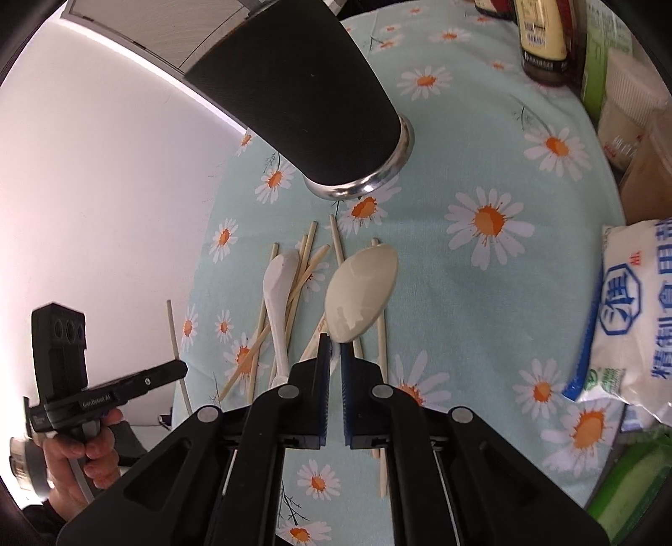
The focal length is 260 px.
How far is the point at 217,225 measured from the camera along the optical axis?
1.063 feet

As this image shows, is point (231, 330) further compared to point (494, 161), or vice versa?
point (231, 330)

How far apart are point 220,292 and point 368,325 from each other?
22.3 centimetres

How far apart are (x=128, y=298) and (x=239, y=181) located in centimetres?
116.9

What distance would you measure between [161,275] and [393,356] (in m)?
1.395

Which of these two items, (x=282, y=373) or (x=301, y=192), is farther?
(x=301, y=192)

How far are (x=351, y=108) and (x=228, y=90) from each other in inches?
3.17

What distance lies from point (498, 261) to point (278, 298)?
0.162 metres

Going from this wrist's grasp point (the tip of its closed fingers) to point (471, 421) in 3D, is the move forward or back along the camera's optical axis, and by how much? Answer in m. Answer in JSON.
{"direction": "back", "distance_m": 0.069}

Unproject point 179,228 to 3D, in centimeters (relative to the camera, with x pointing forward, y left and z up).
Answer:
(123.9, 85.9, 28.4)

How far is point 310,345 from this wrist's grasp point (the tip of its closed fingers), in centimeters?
6.4

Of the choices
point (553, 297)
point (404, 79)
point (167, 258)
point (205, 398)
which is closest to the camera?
point (553, 297)

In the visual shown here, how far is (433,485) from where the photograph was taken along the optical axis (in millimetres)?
41

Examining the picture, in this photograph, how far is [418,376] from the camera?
0.490 ft

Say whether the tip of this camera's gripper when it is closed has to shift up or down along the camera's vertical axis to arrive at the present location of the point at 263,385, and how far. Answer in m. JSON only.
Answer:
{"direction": "down", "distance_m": 0.059}

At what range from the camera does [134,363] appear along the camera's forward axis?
103.3 centimetres

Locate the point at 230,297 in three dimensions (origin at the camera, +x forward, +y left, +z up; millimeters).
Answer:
(267, 112, -20)

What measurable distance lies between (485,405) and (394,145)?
202mm

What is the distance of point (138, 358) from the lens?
3.461ft

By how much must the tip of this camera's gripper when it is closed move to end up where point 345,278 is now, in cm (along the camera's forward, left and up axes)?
(-1.4, -0.5, 3.7)

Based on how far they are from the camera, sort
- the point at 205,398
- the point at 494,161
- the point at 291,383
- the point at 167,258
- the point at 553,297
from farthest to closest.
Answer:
the point at 167,258 > the point at 205,398 > the point at 494,161 > the point at 553,297 > the point at 291,383

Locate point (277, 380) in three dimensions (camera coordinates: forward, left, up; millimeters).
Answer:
(195, 45, -83)

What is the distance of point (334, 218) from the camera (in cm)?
21.5

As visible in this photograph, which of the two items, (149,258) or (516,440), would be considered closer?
(516,440)

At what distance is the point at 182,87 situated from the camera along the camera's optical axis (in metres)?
1.012

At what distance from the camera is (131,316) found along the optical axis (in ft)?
3.379

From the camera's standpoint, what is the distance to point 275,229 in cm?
25.5
